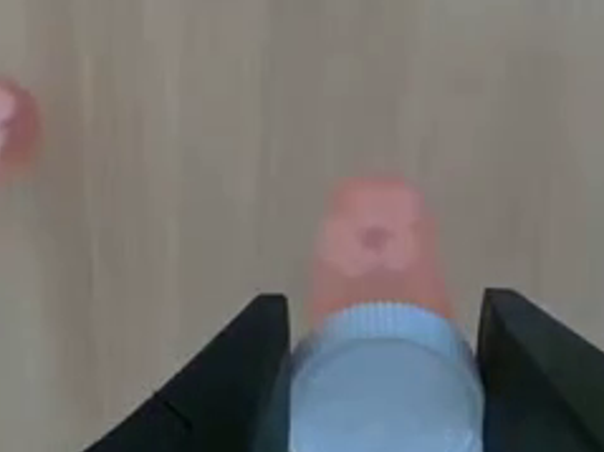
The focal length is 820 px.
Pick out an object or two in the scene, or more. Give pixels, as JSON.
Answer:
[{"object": "small pink medicine bottle", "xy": [375, 238]}]

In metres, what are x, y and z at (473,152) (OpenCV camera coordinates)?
(0.040, -0.017, 0.190)

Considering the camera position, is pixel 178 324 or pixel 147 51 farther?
pixel 178 324

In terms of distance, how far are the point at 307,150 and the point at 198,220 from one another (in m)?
0.03

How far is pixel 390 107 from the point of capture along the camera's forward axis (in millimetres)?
187

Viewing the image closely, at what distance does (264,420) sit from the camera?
0.251 ft

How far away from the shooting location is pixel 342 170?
194 mm

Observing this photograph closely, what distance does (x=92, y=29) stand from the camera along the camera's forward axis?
0.617 ft

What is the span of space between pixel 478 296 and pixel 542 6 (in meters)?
0.07

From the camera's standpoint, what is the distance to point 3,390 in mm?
223

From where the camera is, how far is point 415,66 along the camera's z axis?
18.4cm

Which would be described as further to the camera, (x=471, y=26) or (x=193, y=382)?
(x=471, y=26)

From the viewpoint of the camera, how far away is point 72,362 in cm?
21.8

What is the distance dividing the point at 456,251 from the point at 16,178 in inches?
4.28

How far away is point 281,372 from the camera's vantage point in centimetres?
8.8

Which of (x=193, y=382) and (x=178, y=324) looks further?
(x=178, y=324)

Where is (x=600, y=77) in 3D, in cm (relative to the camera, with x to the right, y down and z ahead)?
(6.6, -3.3, 18.2)

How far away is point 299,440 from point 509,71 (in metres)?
0.11
